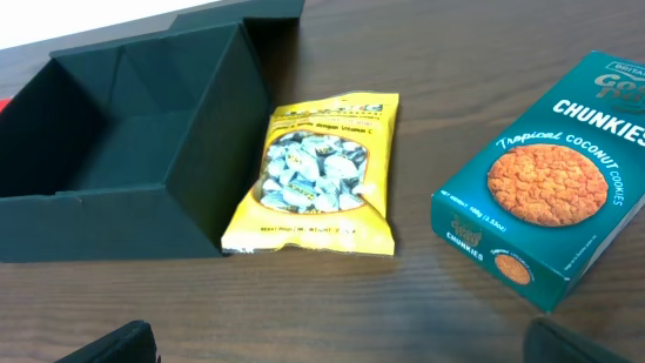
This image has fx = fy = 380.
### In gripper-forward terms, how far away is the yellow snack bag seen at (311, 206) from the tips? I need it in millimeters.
155 millimeters

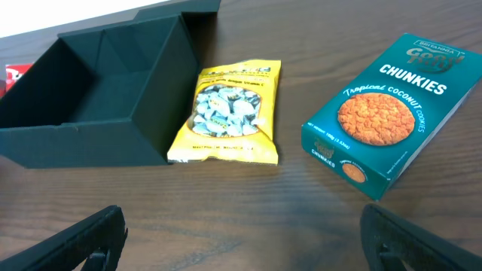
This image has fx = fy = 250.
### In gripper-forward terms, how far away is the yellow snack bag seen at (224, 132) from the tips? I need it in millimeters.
155 millimeters

